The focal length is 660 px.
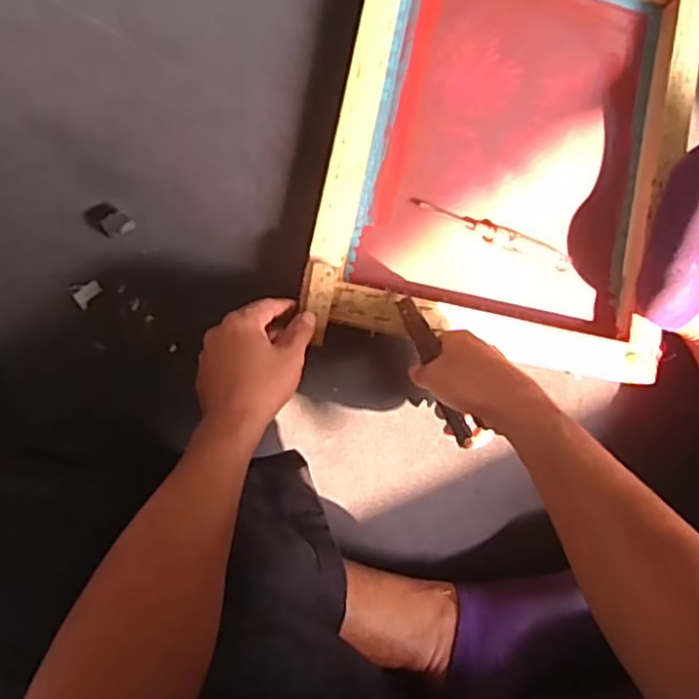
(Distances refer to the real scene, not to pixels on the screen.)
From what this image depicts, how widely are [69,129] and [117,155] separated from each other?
1.83 inches

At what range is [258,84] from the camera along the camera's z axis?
2.218 ft

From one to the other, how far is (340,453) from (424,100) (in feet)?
1.210

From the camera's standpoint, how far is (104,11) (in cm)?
67.1

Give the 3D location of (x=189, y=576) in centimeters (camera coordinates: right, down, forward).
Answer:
(-10.2, 14.8, 44.3)

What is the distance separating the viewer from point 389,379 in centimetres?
66.6

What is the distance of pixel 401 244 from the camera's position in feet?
2.220

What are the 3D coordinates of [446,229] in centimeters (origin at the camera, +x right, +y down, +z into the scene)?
(10.2, -12.3, 68.0)

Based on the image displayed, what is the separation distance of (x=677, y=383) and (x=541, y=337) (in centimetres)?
14.3

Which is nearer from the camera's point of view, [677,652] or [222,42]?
[677,652]

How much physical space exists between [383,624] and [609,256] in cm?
43.7

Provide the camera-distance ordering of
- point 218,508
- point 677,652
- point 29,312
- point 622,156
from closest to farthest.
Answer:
point 677,652 → point 218,508 → point 29,312 → point 622,156

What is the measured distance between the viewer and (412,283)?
67.4cm

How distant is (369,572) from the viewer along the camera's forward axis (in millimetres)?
590

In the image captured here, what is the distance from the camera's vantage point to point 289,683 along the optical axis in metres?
0.518

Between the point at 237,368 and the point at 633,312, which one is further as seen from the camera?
the point at 633,312

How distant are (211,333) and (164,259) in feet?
0.473

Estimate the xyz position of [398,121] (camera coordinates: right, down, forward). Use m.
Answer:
(0.052, -0.234, 0.684)

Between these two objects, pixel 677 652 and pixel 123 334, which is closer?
pixel 677 652

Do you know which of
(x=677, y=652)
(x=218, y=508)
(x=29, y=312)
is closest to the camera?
(x=677, y=652)

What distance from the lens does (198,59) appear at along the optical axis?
2.215 ft

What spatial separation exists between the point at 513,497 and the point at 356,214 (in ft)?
1.043

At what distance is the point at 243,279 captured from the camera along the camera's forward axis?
657 mm
